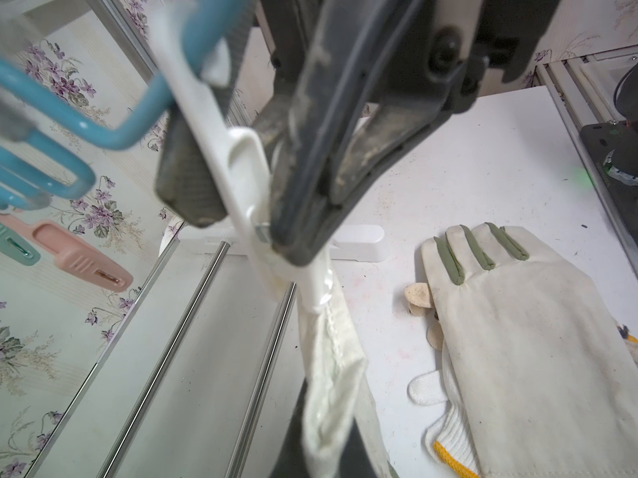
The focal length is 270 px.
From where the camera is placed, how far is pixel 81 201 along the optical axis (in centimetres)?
47.6

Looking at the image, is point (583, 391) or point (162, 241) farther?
point (162, 241)

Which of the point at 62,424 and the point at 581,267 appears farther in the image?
the point at 62,424

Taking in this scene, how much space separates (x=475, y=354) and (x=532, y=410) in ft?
0.177

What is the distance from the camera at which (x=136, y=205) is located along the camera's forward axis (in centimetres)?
56.0

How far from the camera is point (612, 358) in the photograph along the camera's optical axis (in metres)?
0.211

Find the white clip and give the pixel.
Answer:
(245, 165)

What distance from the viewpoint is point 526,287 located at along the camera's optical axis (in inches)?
10.45

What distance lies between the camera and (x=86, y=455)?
0.362 meters

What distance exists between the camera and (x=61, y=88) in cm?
44.9

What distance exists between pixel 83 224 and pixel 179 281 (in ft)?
0.602

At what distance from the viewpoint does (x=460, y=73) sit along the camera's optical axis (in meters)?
0.076

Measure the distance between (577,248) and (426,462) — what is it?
0.941 feet

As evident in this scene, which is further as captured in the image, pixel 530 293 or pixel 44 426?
pixel 44 426

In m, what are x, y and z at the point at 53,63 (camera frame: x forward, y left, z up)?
(0.439, 0.429, 0.266)

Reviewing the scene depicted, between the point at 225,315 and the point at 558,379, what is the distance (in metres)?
0.402

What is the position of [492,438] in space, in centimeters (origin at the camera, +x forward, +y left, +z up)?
(22.5, -14.7, -15.8)

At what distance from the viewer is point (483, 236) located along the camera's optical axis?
34.1cm
